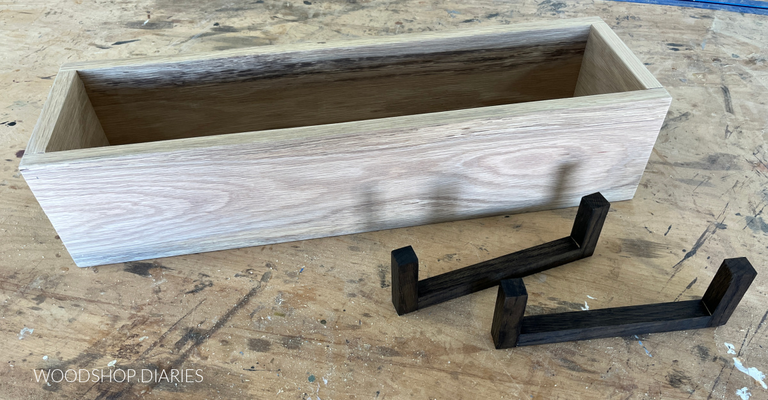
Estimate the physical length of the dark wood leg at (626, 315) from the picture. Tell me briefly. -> A ruler laid along the dark wood leg at (626, 315) would read about 17.3 cm.
